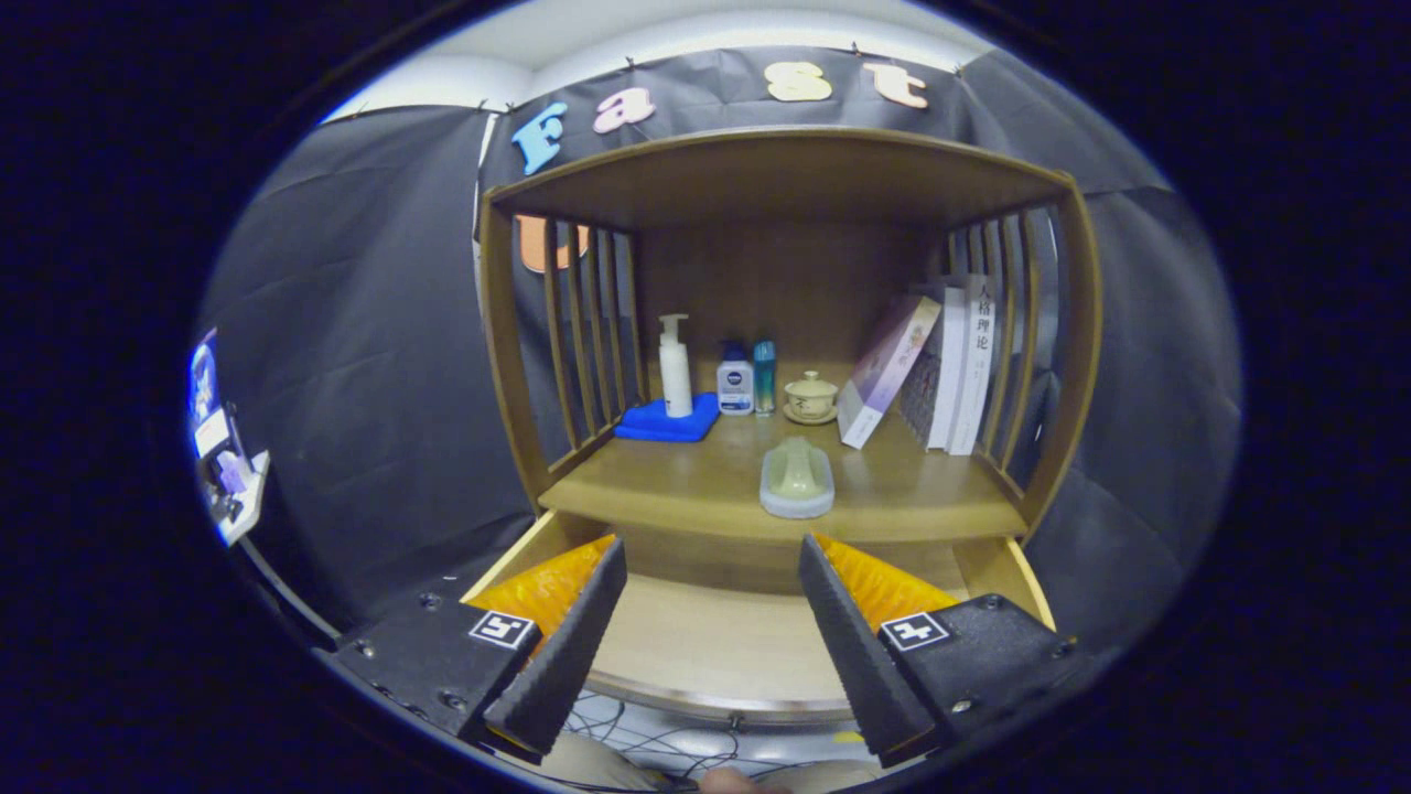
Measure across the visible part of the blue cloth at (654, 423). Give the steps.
Real size ≈ 16.6 cm
Opposite edges: (615, 430), (719, 414)
Size in pixels = √((719 − 615)² + (430 − 414)²) = 105 px
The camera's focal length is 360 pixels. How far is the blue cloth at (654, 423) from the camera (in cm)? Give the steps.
Depth = focal length × real size / size in pixels = 360 × 16.6 / 105 = 56.9 cm
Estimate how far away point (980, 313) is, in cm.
32.5
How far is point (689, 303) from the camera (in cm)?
58.0
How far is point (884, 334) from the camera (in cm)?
46.7
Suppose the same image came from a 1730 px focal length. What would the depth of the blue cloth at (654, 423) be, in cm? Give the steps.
Depth = focal length × real size / size in pixels = 1730 × 16.6 / 105 = 273.5 cm
